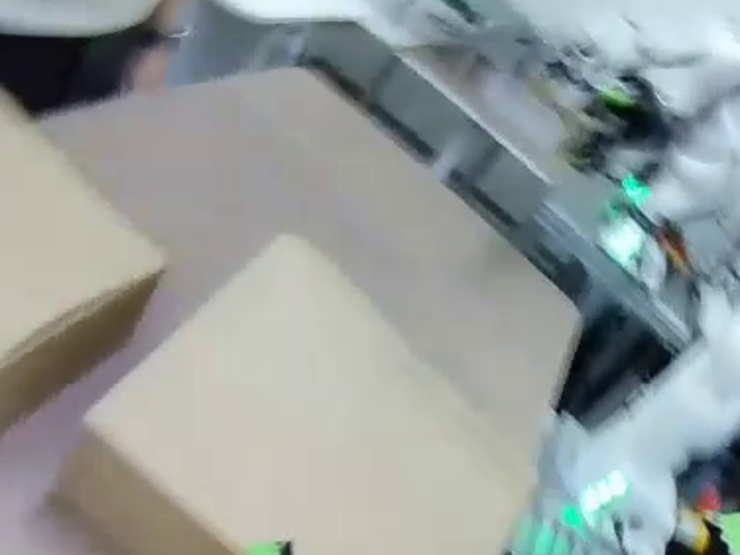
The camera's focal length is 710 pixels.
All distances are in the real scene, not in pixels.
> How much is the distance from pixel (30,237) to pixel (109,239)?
5.8 cm
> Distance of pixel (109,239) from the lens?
46.1 cm
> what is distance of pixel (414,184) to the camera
105.9 cm
